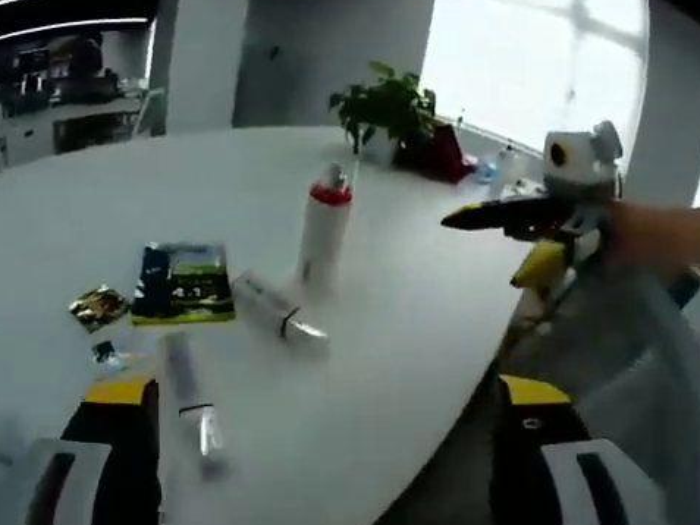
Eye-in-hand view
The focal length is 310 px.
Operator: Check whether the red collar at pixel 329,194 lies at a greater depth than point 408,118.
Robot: No.
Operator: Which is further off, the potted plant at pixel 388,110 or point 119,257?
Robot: potted plant at pixel 388,110
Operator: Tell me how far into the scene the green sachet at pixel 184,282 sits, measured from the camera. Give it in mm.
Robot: 337
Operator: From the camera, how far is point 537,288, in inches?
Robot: 8.4
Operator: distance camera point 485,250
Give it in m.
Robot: 0.596
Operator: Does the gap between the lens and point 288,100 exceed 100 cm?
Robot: Yes.
